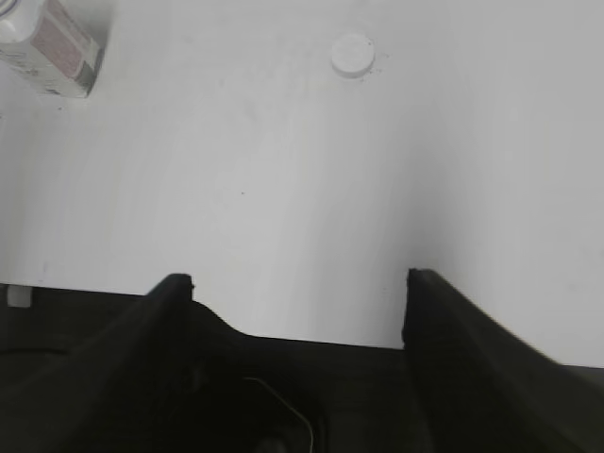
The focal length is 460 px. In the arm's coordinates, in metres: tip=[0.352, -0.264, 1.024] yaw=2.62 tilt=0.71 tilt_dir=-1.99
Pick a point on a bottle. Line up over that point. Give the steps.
Bottle: at (52, 45)
Where the gripper would land: (322, 329)
Gap right in the picture ≈ -0.210 m
Gap up in the picture ≈ 0.222 m
Picture right, in the arm's axes = (cos(yaw), sin(yaw)) = (cos(2.62), sin(2.62)) = (-0.867, 0.498)
Picture up, in the arm's axes = (-sin(yaw), cos(yaw)) = (-0.498, -0.867)
Move = gap right * picture right + gap up * picture up = -0.210 * (-0.867, 0.498) + 0.222 * (-0.498, -0.867) = (0.072, -0.297) m
Goal = tip + move = (0.352, -0.264) + (0.072, -0.297) = (0.424, -0.561) m
Length of the move = sqrt(0.072^2 + (-0.297)^2) = 0.306 m
Lined up already (within 0.02 m)? 0.306 >= 0.02, so no
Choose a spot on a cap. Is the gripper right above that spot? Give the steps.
Cap: at (352, 53)
Where the gripper would land: (322, 329)
Gap right in the picture ≈ 0.033 m
Gap up in the picture ≈ 0.242 m
Picture right, in the arm's axes = (cos(yaw), sin(yaw)) = (cos(2.62), sin(2.62)) = (-0.867, 0.498)
Picture up, in the arm's axes = (-sin(yaw), cos(yaw)) = (-0.498, -0.867)
Move = gap right * picture right + gap up * picture up = 0.033 * (-0.867, 0.498) + 0.242 * (-0.498, -0.867) = (-0.149, -0.193) m
Goal = tip + move = (0.352, -0.264) + (-0.149, -0.193) = (0.203, -0.457) m
Length of the move = sqrt((-0.149)^2 + (-0.193)^2) = 0.244 m
Lined up (within 0.02 m)? 0.244 >= 0.02, so no
